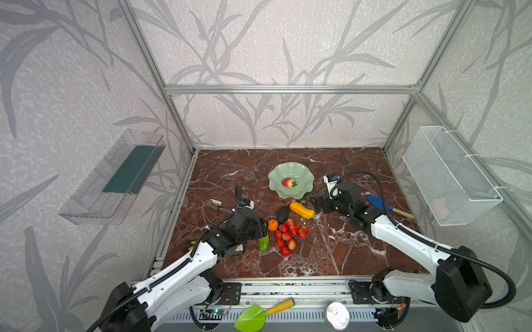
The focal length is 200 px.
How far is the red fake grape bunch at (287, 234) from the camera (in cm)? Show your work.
Edges: (278, 226), (296, 242)
Real size ≈ 9.8 cm
Size in pixels = sqrt((296 - 278)^2 + (242 - 226)^2) = 24 px
Distance from the camera = focal length * real size / size in pixels = 200 * 9.8 / 24 = 81.7 cm
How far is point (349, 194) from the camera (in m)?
0.641
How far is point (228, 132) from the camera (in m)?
1.187
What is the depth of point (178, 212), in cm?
97.9
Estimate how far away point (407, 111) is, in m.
1.049
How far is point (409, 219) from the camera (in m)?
0.945
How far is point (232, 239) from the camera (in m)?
0.611
